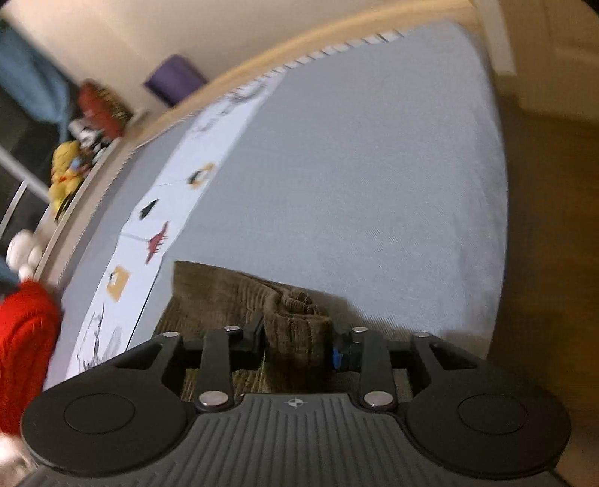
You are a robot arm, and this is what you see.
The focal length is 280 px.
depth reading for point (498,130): 17.7cm
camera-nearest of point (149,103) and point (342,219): point (342,219)
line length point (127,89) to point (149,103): 16.3cm
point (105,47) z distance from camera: 92.0cm
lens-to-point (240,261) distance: 27.3cm
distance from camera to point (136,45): 99.9cm
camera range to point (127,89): 110.3cm
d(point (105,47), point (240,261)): 159.6cm
